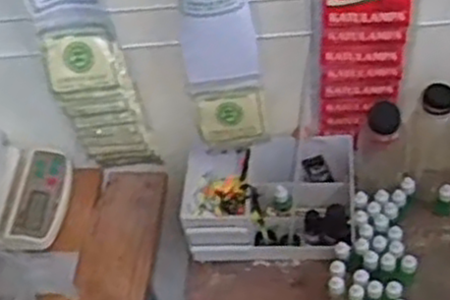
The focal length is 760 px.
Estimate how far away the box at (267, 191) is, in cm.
106.1
